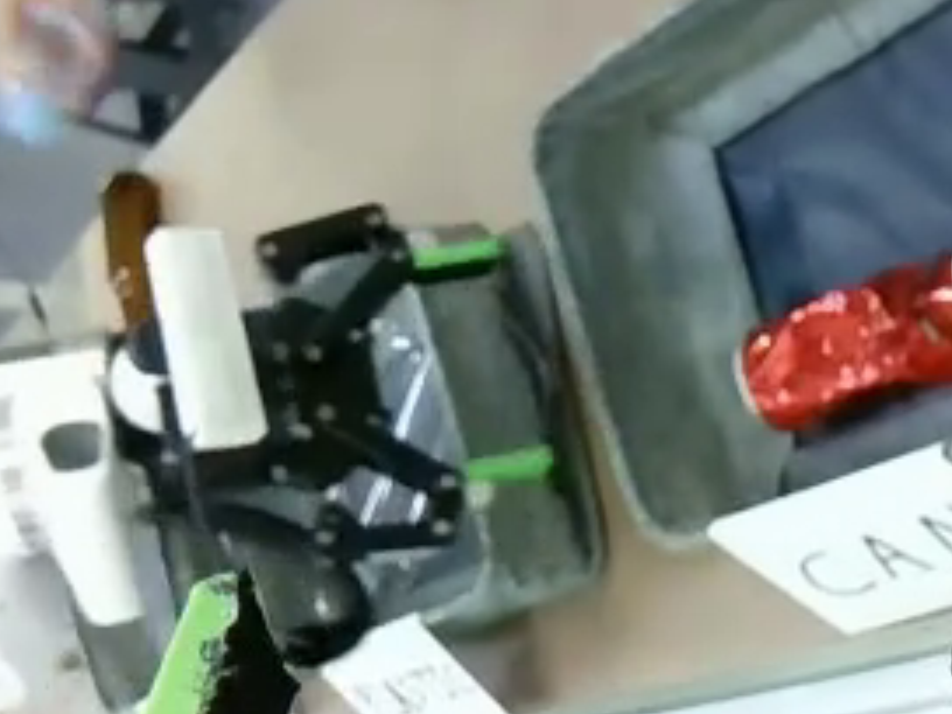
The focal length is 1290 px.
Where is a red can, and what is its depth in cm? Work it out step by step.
Position in the image: (950, 316)
Edge pixels: (867, 285), (904, 391)
Size in the image = √((904 - 867)² + (391 - 285)²) = 112 px
Real size ≈ 4.7 cm
Depth = focal length × real size / size in the image = 1290 × 4.7 / 112 = 54.1 cm
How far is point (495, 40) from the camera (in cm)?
80.8
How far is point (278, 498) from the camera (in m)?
0.48
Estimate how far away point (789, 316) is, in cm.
55.2
